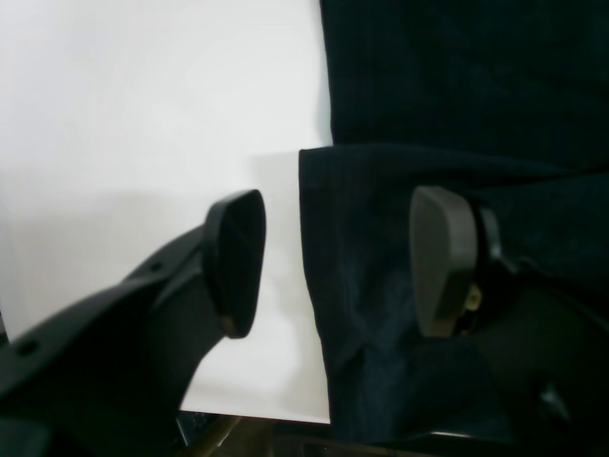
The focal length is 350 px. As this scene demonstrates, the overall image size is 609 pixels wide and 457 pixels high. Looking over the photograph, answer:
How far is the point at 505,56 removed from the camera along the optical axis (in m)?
0.140

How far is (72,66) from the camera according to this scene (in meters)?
0.241

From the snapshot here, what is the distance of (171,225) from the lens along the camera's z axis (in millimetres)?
235

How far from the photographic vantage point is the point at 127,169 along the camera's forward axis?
0.240m

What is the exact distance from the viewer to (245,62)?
0.191 metres

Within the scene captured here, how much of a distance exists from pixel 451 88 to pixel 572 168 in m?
0.064

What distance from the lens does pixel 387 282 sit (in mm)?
176

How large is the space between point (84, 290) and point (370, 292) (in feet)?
0.734

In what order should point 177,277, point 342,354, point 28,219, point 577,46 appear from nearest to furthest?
point 177,277 < point 577,46 < point 342,354 < point 28,219

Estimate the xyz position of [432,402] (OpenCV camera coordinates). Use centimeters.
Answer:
(7.0, 9.6, 18.0)

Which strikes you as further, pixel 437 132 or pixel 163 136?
pixel 163 136

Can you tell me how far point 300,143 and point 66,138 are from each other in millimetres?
175

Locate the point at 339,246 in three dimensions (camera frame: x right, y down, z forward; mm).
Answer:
(18, 9, 177)

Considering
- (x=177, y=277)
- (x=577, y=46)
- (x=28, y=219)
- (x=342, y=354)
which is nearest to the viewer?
(x=177, y=277)

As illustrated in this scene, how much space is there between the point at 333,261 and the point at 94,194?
18.1cm

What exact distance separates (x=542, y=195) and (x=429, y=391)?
11.7 cm

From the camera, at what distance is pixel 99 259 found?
268 millimetres

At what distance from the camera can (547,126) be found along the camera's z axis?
14.0cm

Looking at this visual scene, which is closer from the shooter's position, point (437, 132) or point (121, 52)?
point (437, 132)

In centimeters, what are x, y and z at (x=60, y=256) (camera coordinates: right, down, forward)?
(-18.2, 2.1, 28.2)

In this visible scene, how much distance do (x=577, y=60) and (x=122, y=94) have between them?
0.807 feet

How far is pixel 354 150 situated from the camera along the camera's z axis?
16.6 cm

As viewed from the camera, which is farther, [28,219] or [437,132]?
[28,219]
